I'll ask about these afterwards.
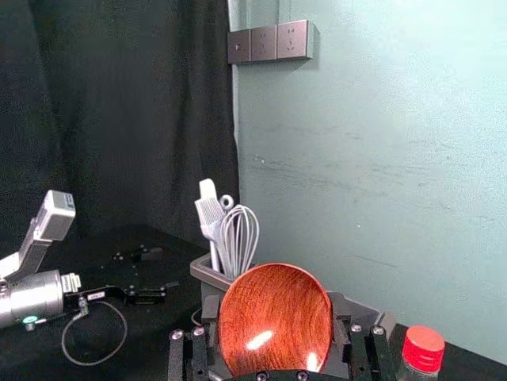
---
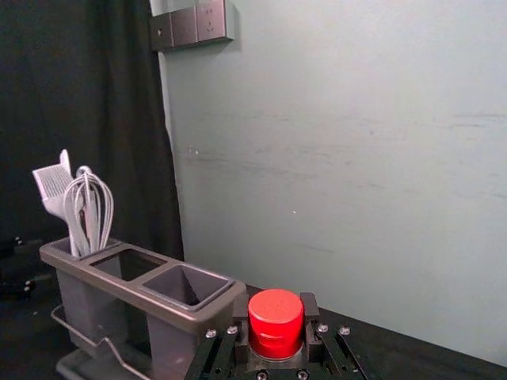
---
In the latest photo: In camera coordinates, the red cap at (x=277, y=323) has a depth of 14 centimetres.
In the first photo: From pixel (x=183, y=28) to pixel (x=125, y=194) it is 49 centimetres.
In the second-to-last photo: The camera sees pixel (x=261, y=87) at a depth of 93 centimetres.
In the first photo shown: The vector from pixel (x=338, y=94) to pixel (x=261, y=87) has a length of 24 centimetres.
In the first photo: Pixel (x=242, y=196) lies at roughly 107 centimetres from the camera.
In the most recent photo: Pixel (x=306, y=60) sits 70 centimetres from the camera.
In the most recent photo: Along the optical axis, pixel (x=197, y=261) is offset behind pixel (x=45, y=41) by 32 centimetres.
